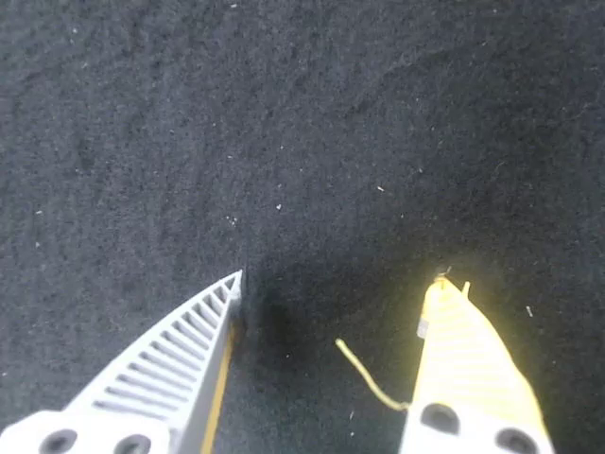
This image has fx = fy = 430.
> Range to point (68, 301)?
Point (68, 301) sits about 14.0 centimetres away.
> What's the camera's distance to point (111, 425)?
I'd estimate 7.5 centimetres.
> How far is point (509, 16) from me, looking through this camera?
Estimated at 14.0 centimetres.
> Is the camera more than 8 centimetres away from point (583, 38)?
Yes.
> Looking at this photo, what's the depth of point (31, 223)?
Maybe 14.3 centimetres.
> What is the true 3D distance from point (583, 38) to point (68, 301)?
About 18.7 centimetres, straight-line.
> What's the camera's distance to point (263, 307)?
Close to 13.7 centimetres.
